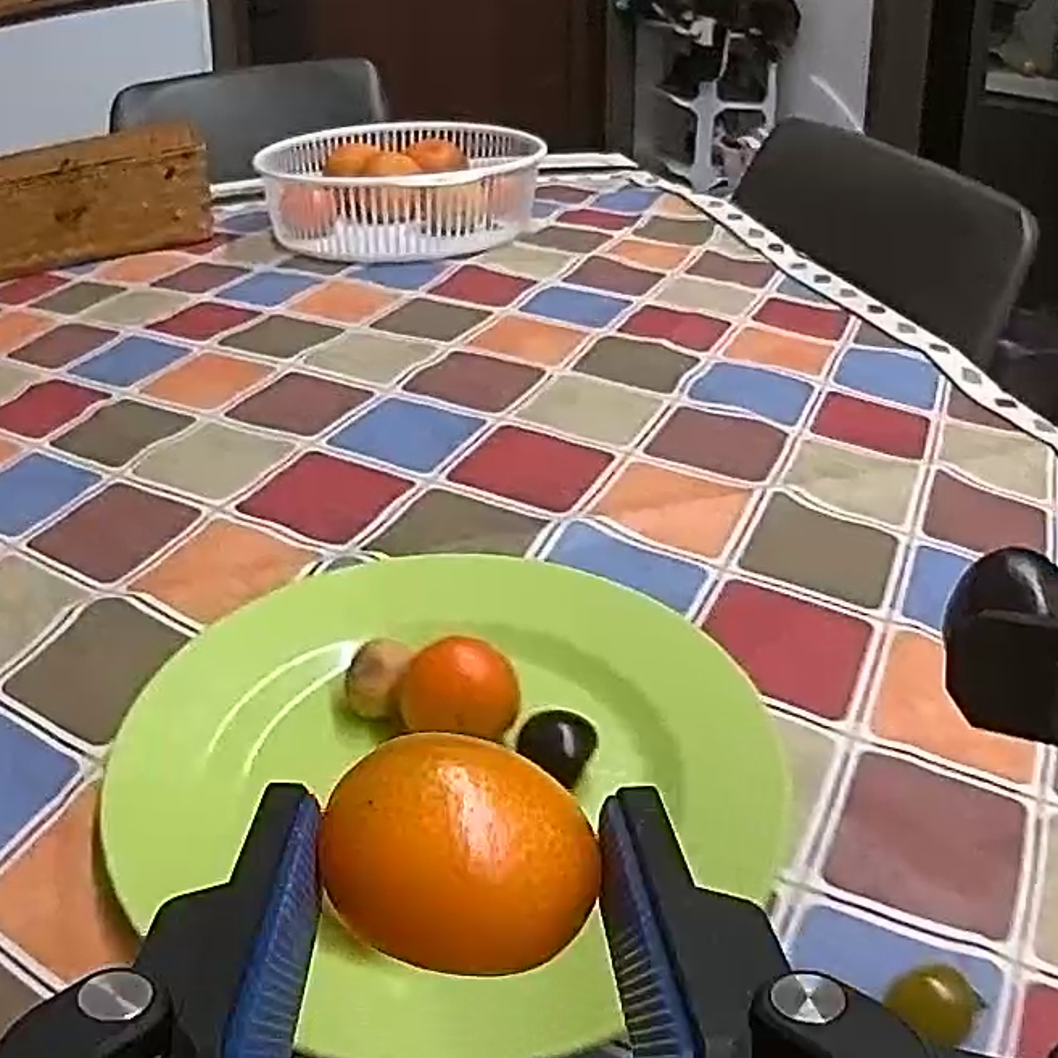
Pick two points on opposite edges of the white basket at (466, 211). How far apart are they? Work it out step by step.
Actual span ≈ 22.8 cm
Opposite edges: (266, 199), (535, 183)
Span in the image = √((535 - 266)² + (199 - 183)²) = 269 px
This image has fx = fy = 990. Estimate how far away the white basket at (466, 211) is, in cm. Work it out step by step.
Depth = focal length × actual span / span in the image = 990 × 22.8 / 269 = 83.9 cm
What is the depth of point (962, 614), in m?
0.150
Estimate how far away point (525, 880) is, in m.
0.106
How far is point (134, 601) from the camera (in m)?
0.410
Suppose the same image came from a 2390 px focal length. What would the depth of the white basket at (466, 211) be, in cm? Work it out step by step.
Depth = focal length × actual span / span in the image = 2390 × 22.8 / 269 = 202.6 cm
